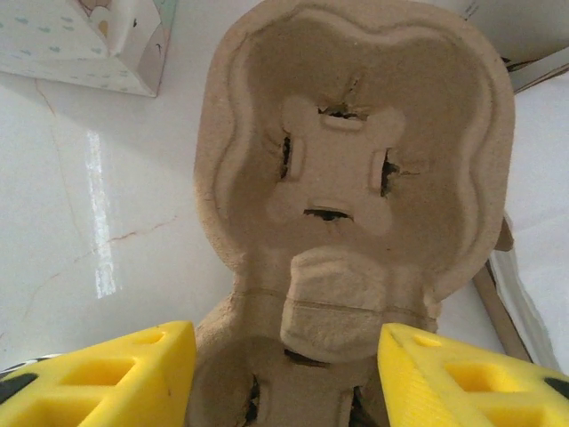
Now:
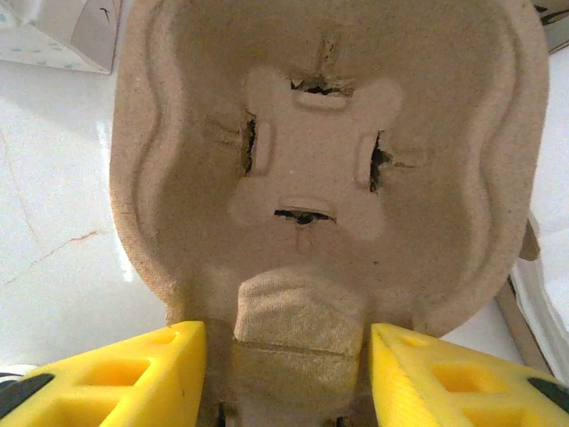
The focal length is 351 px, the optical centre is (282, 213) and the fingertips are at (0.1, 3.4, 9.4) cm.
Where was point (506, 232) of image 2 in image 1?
[490, 219]
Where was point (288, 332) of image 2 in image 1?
[330, 294]
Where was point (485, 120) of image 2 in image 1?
[472, 138]
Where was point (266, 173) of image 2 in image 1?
[298, 179]
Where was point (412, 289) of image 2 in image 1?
[420, 265]
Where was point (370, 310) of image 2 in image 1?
[389, 280]
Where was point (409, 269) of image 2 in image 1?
[416, 252]
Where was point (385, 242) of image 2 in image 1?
[394, 235]
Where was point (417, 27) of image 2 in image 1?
[420, 71]
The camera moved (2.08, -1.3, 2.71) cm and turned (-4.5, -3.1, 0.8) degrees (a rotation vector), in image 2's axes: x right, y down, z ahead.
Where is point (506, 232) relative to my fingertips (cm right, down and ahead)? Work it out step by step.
In image 1: (490, 219)
Lens distortion: small
Corrected for the turn = (490, 219) rotated by (4.5, 3.1, -0.8) degrees = (517, 188)
Parallax in y = 188 - 232 = -44 px
Pixels from centre = 188 - 213 = -25 px
Depth = (focal length * move down - pixels from centre * move ahead) / parallax = (351 * (-1.3) - (-25) * 2.71) / (-44) = (-456.3 - (-67.75)) / (-44) = -388.55 / (-44) = 8.8 cm
Right of the camera = (x - centre x) * depth / focal length = (506 - 282) * 8.8 / 351 = 5.6 cm
Down from the camera = (y - centre y) * depth / focal length = (232 - 213) * 8.8 / 351 = 0.5 cm
Offset = (right, down, depth) - fingertips = (5.6, 0.5, 8.8) - (0.1, 3.4, 9.4) = (5.5, -2.9, -0.6) cm
If I closed now, would that point be between the fingertips? no
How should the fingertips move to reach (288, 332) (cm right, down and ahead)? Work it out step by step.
In image 1: (330, 294)
Lens distortion: small
Corrected for the turn = (330, 294) rotated by (4.5, 3.1, -0.8) degrees = (350, 265)
Parallax in y = 265 - 332 = -67 px
Pixels from centre = 265 - 213 = 52 px
Depth = (focal length * move down - pixels from centre * move ahead) / parallax = (351 * (-1.3) - 52 * 2.71) / (-67) = (-456.3 - 140.92) / (-67) = -597.22 / (-67) = 8.9 cm
Right of the camera = (x - centre x) * depth / focal length = (288 - 282) * 8.9 / 351 = 0.2 cm
Down from the camera = (y - centre y) * depth / focal length = (332 - 213) * 8.9 / 351 = 3.0 cm
Offset = (right, down, depth) - fingertips = (0.2, 3.0, 8.9) - (0.1, 3.4, 9.4) = (0.1, -0.4, -0.5) cm
If I closed now, would that point be between the fingertips? yes
